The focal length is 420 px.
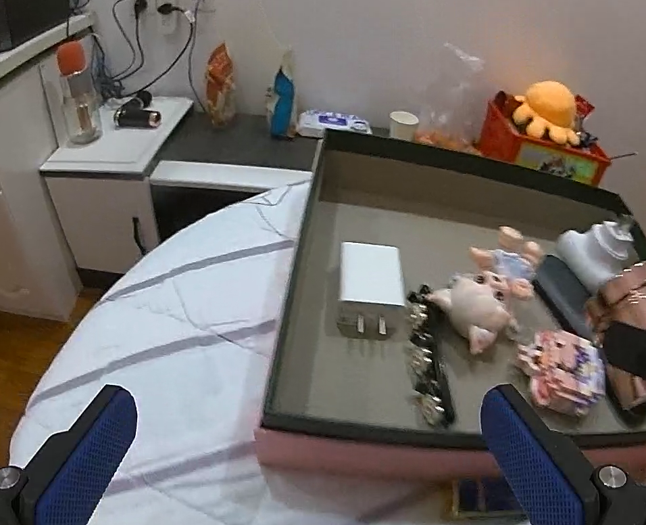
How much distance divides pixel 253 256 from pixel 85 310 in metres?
1.042

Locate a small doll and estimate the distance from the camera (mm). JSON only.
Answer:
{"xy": [515, 256], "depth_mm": 243}

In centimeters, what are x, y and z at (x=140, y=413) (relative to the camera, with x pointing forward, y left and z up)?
(19.5, 9.6, -8.0)

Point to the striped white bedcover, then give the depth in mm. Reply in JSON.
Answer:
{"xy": [180, 337], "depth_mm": 234}

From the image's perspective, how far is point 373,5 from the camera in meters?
0.908

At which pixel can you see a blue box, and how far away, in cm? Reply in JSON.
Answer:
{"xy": [484, 500], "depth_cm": 17.1}

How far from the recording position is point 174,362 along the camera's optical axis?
0.220m

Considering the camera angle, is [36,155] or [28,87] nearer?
[28,87]

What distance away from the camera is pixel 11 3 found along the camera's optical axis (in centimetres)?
59.9

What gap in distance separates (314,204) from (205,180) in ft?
2.196

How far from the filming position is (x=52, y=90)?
2.610 feet

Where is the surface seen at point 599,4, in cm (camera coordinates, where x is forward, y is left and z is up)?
(80.2, -77.9, 71.7)

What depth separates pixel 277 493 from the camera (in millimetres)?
177

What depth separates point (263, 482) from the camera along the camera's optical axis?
7.10 inches

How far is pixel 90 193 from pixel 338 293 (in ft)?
2.818

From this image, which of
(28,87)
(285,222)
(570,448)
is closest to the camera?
(570,448)

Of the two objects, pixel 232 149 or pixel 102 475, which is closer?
pixel 102 475

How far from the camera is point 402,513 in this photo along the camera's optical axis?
0.176 meters

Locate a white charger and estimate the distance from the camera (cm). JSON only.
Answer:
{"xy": [369, 290], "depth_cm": 24.4}

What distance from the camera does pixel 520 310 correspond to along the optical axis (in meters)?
0.275

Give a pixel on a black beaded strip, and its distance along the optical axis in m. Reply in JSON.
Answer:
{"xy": [427, 364], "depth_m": 0.223}

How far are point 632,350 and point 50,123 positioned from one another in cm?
113.9
